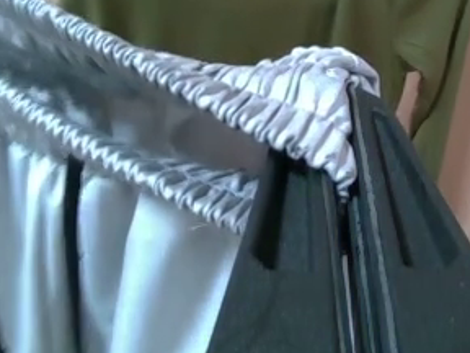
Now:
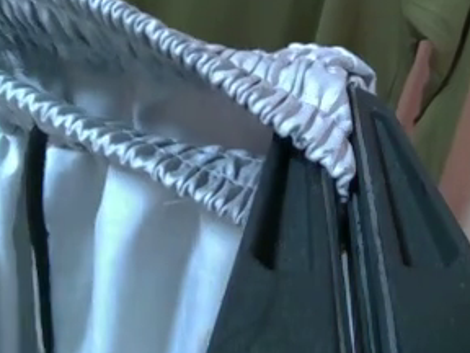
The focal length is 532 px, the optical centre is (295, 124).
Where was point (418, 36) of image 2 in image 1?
[408, 69]
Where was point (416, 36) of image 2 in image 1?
[407, 69]
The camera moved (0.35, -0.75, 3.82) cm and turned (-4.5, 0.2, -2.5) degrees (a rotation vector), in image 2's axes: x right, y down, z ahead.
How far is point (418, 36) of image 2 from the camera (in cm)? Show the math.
In image 1: (408, 69)
Lens distortion: small
Corrected for the turn = (408, 69) rotated by (4.5, -0.2, 2.5) degrees = (411, 31)
Parallax in x = 411 - 418 = -7 px, too small to triangulate
Estimated depth ≈ 51.0 cm
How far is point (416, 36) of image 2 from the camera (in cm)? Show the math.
In image 1: (407, 69)
Lens distortion: small
Corrected for the turn = (407, 69) rotated by (4.5, -0.2, 2.5) degrees = (410, 31)
Parallax in x = 410 - 416 = -6 px, too small to triangulate
Estimated depth ≈ 51.0 cm
